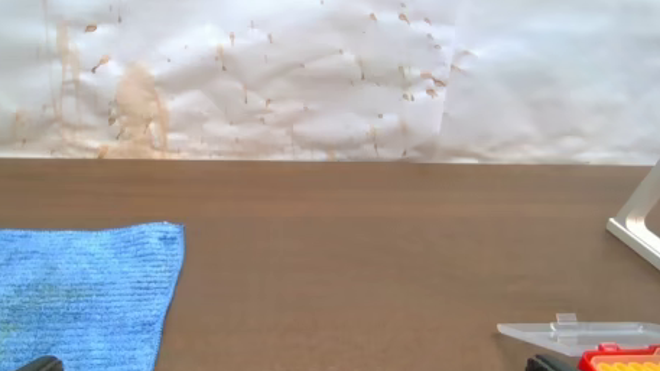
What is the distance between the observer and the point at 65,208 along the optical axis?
456 millimetres

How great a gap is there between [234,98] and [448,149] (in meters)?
0.294

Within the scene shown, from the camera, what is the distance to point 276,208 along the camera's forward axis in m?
0.503

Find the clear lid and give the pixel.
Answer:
(595,334)

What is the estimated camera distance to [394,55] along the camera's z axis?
592 millimetres

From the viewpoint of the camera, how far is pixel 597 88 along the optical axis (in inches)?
26.19

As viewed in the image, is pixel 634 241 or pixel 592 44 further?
pixel 592 44

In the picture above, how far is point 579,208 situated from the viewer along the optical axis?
0.573 meters

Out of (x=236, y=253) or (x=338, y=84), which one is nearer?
(x=236, y=253)

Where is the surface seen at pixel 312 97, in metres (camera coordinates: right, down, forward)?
(-0.023, -0.109, 0.594)

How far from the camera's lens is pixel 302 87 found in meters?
0.587

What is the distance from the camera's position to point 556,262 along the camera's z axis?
463mm

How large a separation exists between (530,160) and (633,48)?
0.599 feet

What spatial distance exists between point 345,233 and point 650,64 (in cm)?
49.2

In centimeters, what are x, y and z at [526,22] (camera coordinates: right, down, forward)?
(23.8, -19.9, 61.1)

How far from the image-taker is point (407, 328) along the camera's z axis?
0.357m

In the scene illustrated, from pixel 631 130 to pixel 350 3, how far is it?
1.452 feet

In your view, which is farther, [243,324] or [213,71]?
[213,71]
